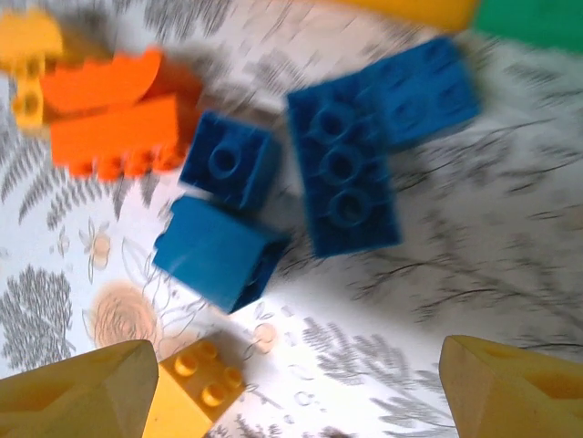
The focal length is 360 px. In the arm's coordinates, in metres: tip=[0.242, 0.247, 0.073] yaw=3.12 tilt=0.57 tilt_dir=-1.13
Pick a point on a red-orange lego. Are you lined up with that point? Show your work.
Red-orange lego: at (124, 81)
Going straight down, the gripper lands at: (336, 311)
Error right in the picture ~ -0.079 m
Error up in the picture ~ 0.096 m
Picture right, in the arm's axes = (cos(yaw), sin(yaw)) = (cos(3.12), sin(3.12)) = (-1.000, 0.022)
Picture up, in the arm's axes = (-sin(yaw), cos(yaw)) = (-0.022, -1.000)
Move = error right * picture right + error up * picture up = -0.079 * (-1.000, 0.022) + 0.096 * (-0.022, -1.000) = (0.077, -0.098) m
Goal = tip + move = (0.242, 0.247) + (0.077, -0.098) = (0.319, 0.149) m
Length of the move = sqrt(0.077**2 + (-0.098)**2) = 0.125 m
Lined up (within 0.02 m)? 0.125 >= 0.02, so no
